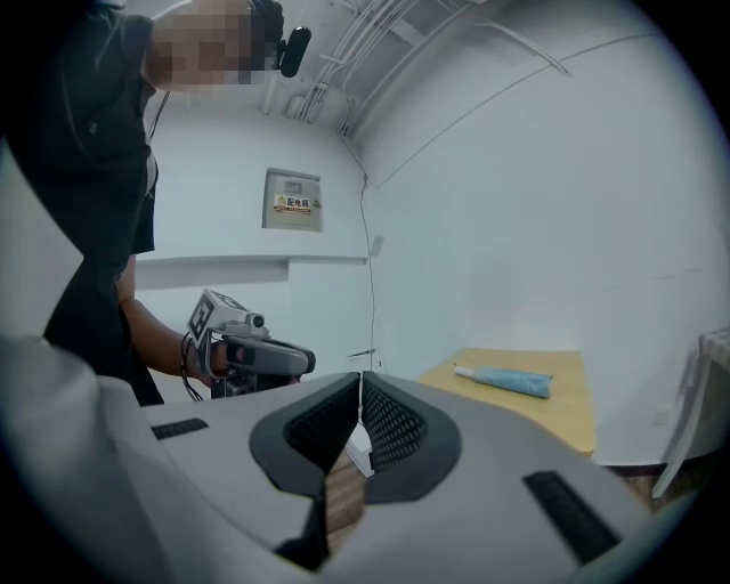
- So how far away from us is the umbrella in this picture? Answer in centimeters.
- 41.1cm.
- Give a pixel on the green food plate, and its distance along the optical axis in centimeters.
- I don't see the green food plate anywhere in the frame.
